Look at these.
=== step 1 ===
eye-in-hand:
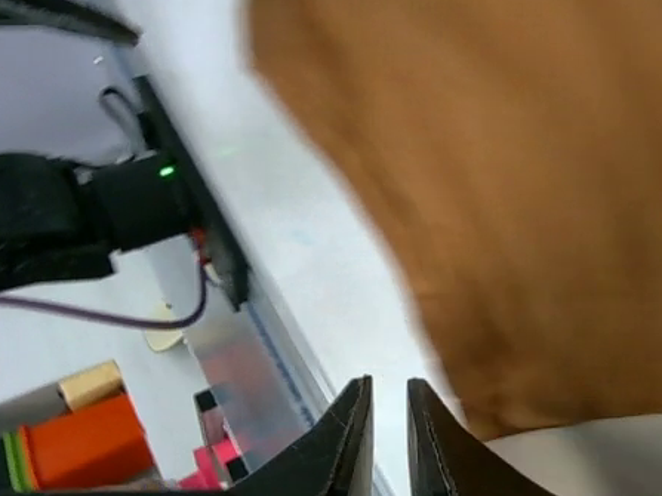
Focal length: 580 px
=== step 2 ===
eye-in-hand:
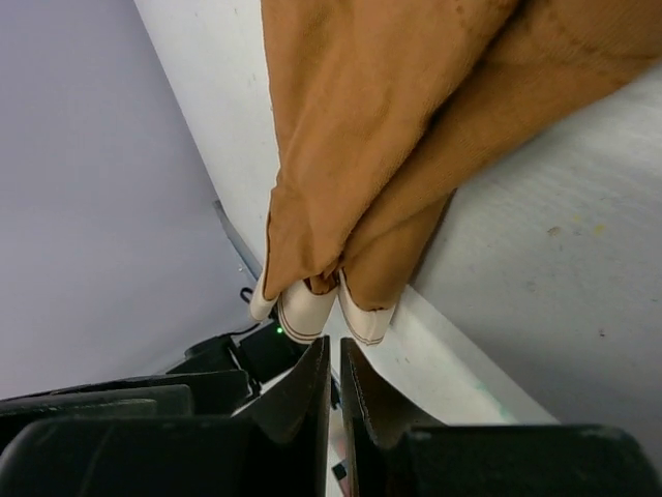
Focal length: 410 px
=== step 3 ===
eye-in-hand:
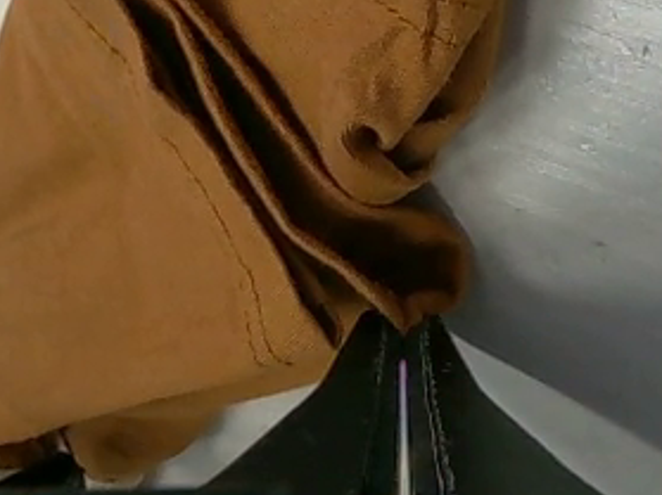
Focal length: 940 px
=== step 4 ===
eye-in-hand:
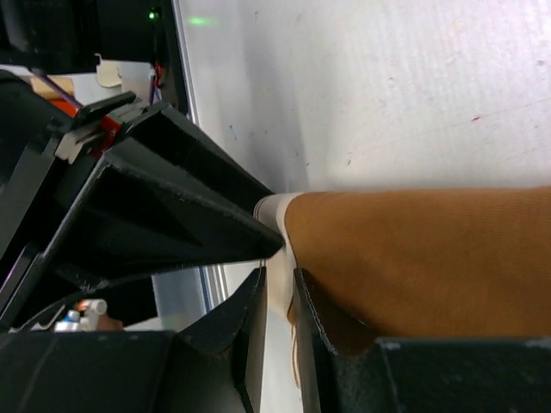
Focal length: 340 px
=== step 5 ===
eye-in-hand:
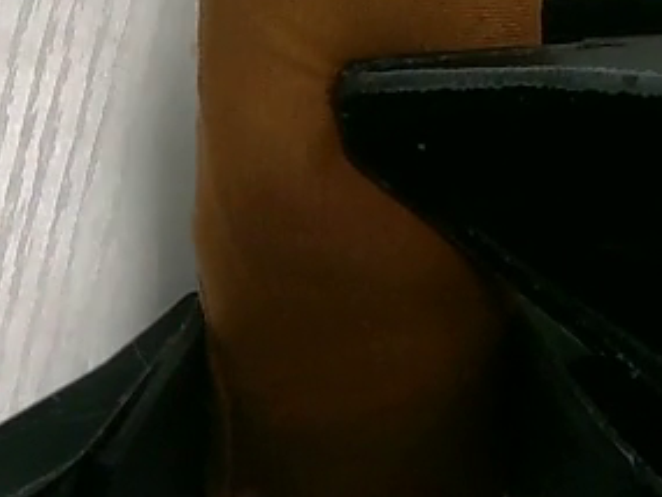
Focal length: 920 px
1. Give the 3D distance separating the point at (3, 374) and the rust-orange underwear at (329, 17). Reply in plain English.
Around 0.08 meters.
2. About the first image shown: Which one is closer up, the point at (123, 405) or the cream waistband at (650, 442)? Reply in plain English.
The cream waistband at (650, 442), I think.
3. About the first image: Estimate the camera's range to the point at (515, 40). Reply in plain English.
0.11 meters or so.
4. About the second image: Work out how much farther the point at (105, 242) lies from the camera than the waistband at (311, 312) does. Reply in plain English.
My estimate is 0.45 meters.
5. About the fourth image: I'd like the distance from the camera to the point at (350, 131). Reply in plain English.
The depth is 0.13 meters.
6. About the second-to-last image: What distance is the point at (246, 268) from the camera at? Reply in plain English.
0.27 meters or so.
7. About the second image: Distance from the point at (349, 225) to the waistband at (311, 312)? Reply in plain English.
The distance is about 0.07 meters.
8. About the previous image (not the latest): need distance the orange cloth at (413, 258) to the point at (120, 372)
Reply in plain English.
Estimated: 0.08 meters.
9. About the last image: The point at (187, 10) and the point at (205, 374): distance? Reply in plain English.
Close to 0.06 meters.
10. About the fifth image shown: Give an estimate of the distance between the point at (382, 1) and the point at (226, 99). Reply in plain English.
The distance is about 0.02 meters.
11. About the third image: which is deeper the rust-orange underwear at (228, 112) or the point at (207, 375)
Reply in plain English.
The point at (207, 375) is the farther one.
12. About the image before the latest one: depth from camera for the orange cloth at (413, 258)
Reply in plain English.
I'd say 0.09 meters.
